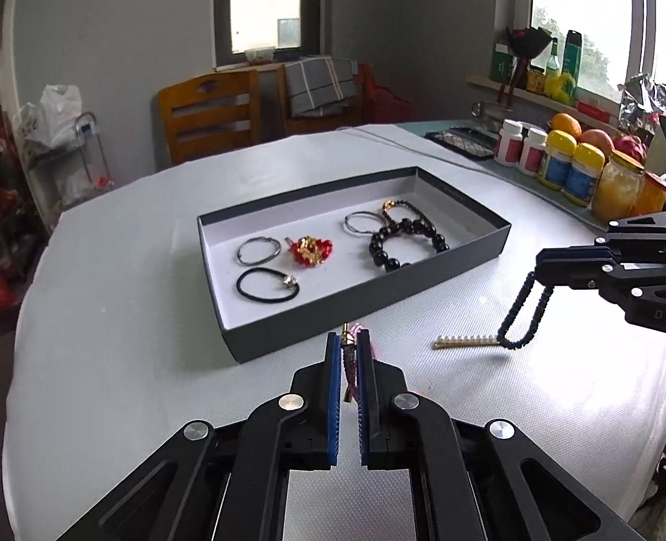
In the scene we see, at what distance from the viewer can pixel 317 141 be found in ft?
1.977

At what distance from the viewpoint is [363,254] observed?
0.312 meters

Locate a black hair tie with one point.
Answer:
(267, 285)

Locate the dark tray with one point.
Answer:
[380,302]

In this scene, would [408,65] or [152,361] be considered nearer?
[152,361]

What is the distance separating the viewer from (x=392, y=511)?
0.136 metres

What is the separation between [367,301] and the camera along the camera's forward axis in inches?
9.44

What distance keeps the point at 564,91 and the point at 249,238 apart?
1.036m

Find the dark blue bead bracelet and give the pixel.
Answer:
(525,312)

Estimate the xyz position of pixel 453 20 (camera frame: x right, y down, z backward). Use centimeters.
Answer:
(46.9, -100.8, -86.4)

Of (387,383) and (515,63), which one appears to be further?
(515,63)

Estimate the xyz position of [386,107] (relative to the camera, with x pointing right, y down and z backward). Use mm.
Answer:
(217, -688, -1160)

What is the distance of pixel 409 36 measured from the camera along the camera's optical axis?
42.76 inches

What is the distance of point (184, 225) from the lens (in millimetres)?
369

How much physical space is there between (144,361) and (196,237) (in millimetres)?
175

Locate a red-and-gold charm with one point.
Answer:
[311, 250]

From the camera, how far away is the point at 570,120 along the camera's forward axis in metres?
0.471

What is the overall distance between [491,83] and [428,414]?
1.202m

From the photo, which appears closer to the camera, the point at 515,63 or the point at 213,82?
the point at 515,63

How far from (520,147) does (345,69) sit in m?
0.906

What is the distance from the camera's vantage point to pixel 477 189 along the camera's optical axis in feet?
1.433
